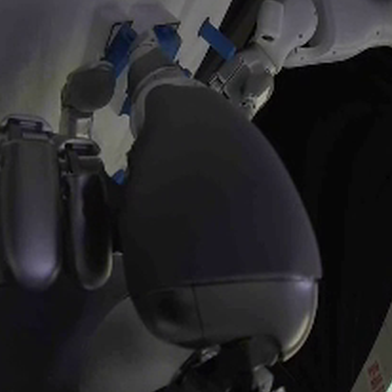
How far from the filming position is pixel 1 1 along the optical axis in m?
0.065

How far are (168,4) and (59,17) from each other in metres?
0.112

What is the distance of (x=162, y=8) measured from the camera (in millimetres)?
176

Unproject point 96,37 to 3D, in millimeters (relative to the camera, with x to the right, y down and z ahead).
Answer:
(-57, -76, 132)

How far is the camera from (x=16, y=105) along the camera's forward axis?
10.8 cm

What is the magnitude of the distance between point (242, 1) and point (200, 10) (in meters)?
0.201

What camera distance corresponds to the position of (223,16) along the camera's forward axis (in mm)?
326

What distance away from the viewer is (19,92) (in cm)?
10.5

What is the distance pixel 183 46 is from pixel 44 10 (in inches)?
7.36

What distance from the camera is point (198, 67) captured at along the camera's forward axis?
392 millimetres

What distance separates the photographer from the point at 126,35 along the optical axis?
133mm

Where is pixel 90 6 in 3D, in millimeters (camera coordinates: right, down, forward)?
(-54, -81, 112)

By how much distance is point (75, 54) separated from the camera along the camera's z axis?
0.125 metres

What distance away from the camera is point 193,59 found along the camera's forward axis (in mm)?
321

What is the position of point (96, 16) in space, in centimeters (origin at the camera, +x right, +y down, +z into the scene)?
(-5.4, -8.1, 12.1)
